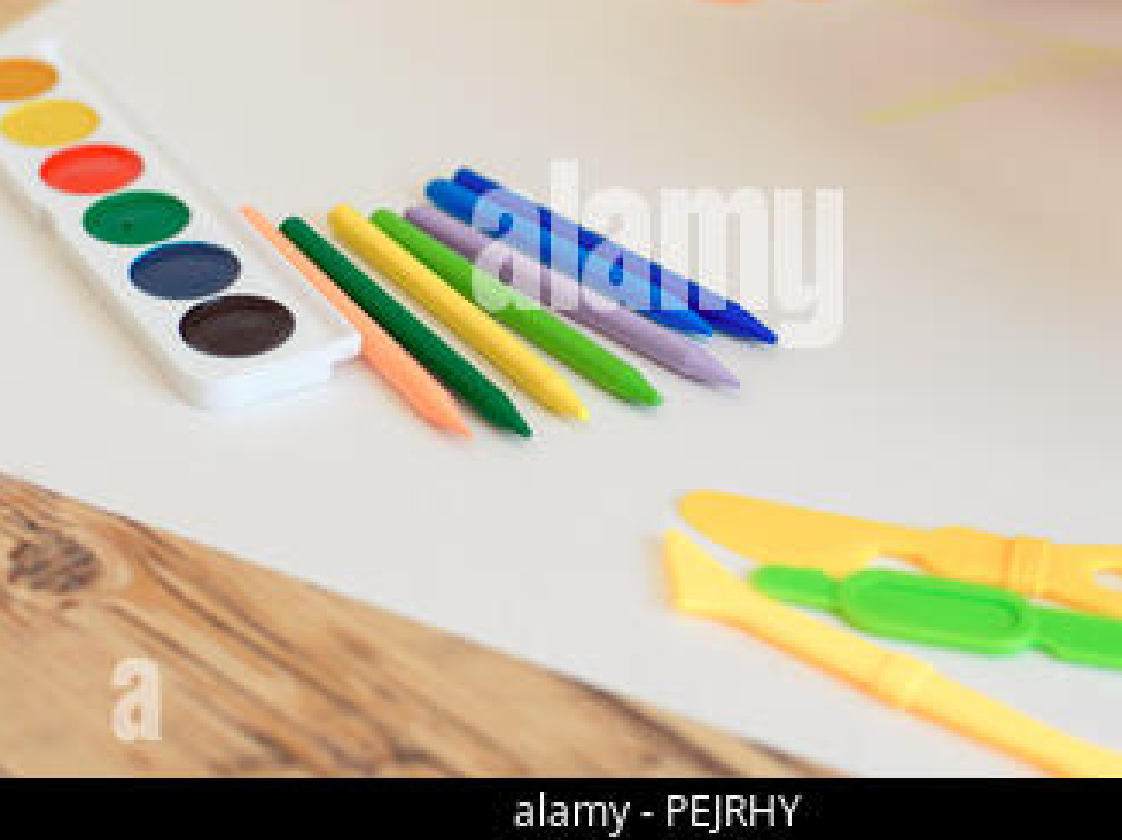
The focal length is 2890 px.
Figure out the length of the crayon at (576, 301). [mm]
97
Quick one: is the crayon at (576, 301) under 20 mm wide?
yes
How wide does the hand have to open to take the green crayon at (521, 315)? [mm]
9
How wide does the hand have to open to take the yellow crayon at (456, 311)? [mm]
8
Determine the length of the dark blue crayon at (638, 263). [mm]
93
